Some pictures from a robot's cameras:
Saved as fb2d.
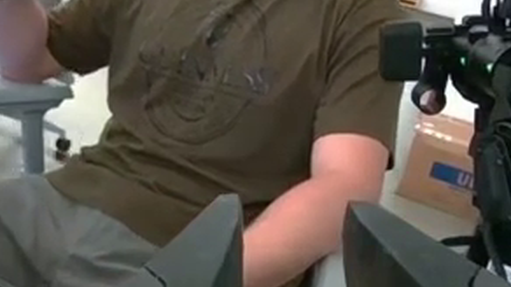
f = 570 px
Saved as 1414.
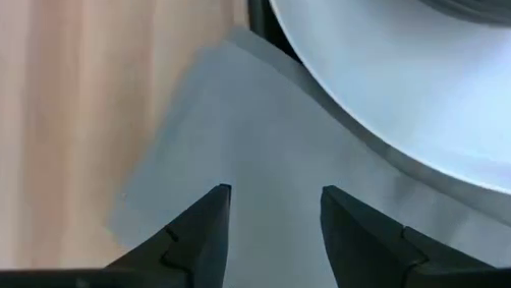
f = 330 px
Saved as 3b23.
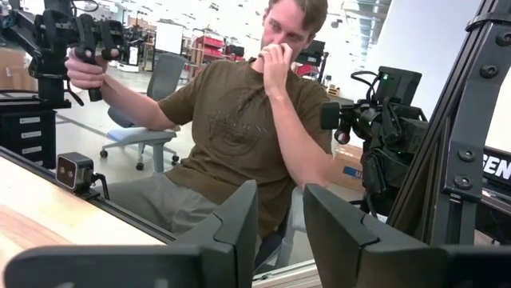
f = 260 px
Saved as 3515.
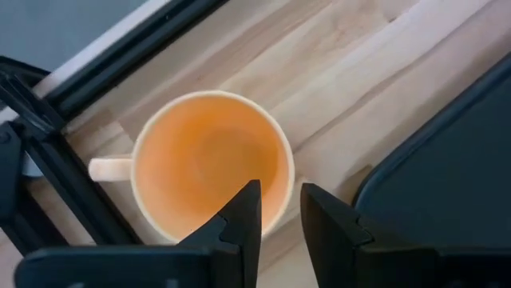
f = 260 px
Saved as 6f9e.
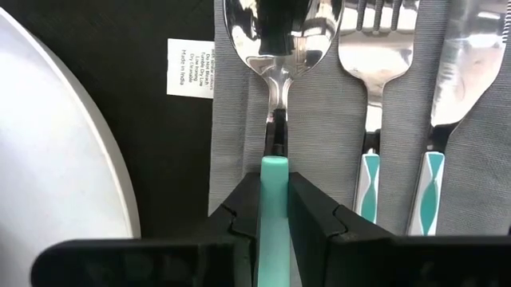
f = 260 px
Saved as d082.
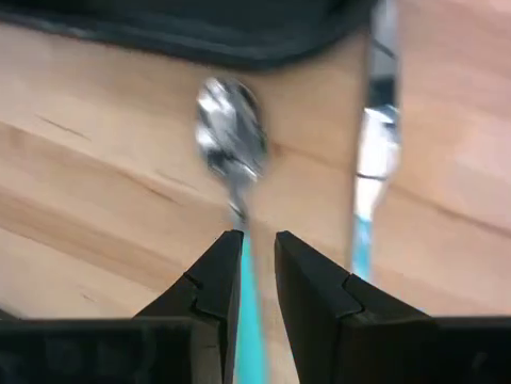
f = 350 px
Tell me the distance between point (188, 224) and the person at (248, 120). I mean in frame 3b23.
0.275 m
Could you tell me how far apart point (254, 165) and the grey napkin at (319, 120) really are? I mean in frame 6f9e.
0.034 m
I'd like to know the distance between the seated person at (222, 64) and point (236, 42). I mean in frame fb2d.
0.029 m
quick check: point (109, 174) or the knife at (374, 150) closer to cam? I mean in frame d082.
the knife at (374, 150)
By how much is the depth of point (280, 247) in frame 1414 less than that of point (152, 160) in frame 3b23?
2.315 m
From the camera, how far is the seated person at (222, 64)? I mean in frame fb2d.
0.642 m
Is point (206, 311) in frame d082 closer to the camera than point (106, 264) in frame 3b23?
no
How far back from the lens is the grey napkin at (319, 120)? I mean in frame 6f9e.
0.109 m
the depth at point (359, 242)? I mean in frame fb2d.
0.094 m
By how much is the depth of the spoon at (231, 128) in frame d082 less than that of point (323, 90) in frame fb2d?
0.456 m
